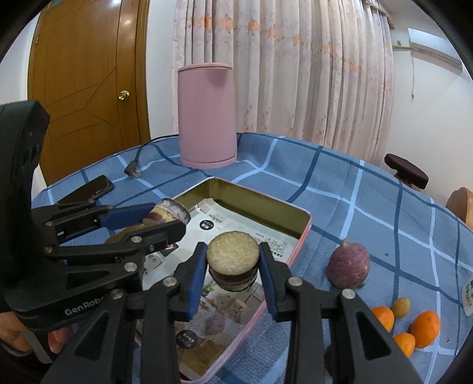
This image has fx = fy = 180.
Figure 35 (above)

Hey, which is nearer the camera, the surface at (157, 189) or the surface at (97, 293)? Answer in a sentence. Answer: That's the surface at (97, 293).
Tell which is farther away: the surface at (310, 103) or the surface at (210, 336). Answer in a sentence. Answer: The surface at (310, 103) is further away.
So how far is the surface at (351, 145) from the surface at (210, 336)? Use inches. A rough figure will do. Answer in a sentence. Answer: My estimate is 77 inches.
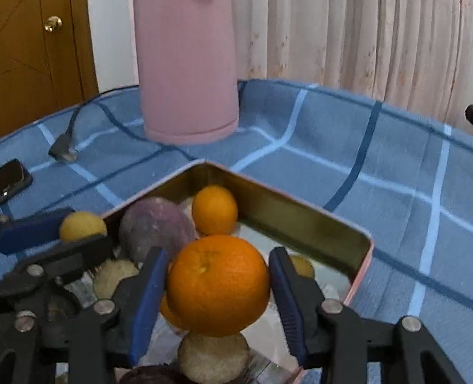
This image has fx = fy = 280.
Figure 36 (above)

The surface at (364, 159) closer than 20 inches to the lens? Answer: Yes
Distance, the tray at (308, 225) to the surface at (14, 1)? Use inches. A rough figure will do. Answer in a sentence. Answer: It's about 43 inches.
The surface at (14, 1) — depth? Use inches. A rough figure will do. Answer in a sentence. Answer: The camera is 21 inches from the surface at (14, 1).
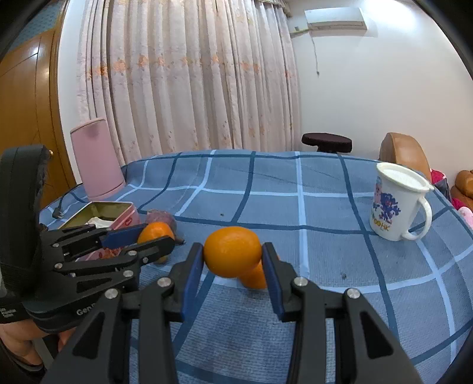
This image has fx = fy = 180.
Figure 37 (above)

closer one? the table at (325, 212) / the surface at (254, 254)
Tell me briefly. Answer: the surface at (254, 254)
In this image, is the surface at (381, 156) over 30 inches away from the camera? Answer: Yes
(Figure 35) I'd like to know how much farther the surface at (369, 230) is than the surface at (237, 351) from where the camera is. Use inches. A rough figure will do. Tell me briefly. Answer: Just about 4 inches.
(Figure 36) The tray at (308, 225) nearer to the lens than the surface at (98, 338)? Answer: No
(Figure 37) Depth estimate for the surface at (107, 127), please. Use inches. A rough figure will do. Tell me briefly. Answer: Roughly 16 inches.
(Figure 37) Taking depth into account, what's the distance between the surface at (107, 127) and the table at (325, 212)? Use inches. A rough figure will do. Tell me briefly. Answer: approx 23 inches
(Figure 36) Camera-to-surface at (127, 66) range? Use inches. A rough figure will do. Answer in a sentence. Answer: The depth is 35 inches.
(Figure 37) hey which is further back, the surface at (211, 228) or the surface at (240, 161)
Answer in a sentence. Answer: The more distant is the surface at (240, 161).
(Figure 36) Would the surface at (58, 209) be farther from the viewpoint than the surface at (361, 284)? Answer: No
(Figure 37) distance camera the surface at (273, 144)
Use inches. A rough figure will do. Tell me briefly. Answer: 79 inches or so.
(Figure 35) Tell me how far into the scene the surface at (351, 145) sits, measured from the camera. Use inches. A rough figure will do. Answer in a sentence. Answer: It's roughly 58 inches from the lens.
